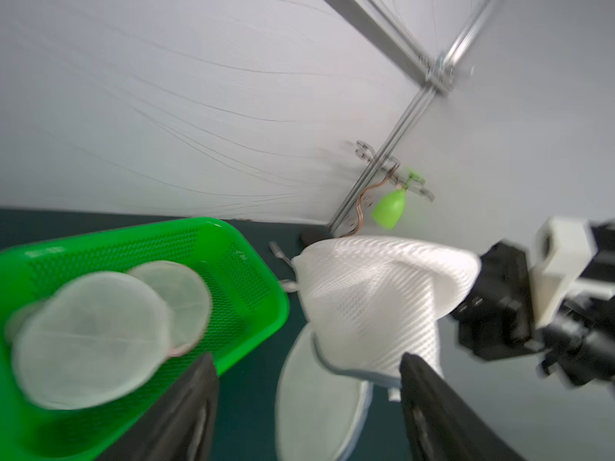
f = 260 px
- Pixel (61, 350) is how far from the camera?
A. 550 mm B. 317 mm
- B.
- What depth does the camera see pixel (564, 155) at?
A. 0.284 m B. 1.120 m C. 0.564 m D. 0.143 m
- C.
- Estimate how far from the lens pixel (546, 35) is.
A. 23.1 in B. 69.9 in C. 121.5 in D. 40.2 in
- A.
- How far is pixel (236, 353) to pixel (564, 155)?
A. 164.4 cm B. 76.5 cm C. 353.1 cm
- B.
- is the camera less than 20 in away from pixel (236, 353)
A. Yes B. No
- A.
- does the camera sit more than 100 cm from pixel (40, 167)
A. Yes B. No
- B.
